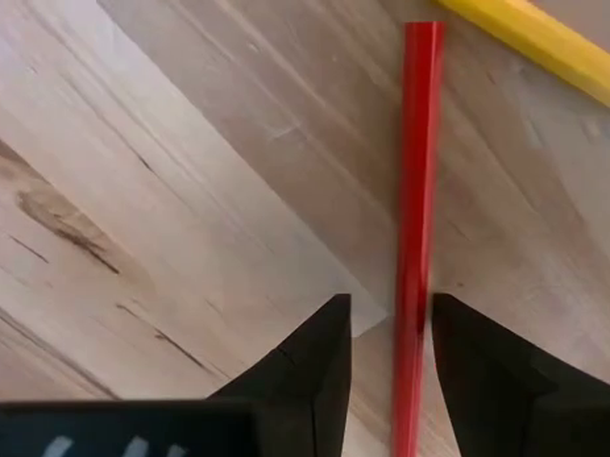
Is 0.75 inches more than the distance from the fingertips to the thin red pencil @ (415,198)?
no
